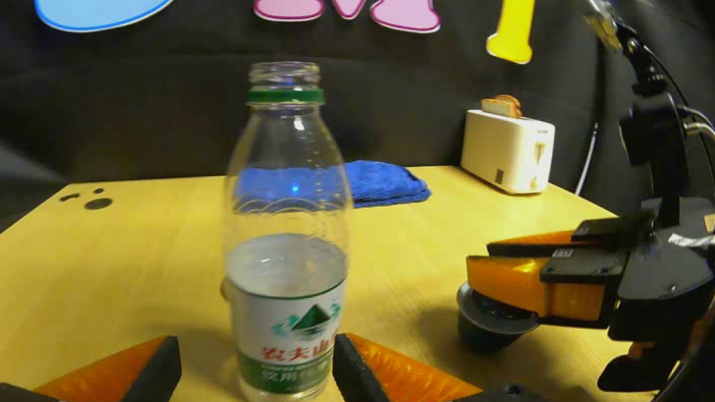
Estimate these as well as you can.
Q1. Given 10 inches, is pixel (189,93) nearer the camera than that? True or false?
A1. false

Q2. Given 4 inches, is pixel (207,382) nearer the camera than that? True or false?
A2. false

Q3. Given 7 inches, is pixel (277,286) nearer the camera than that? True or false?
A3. true

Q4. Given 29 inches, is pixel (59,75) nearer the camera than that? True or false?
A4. true

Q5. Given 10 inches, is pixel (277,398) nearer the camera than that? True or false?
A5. true

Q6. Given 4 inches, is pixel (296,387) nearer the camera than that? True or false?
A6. false

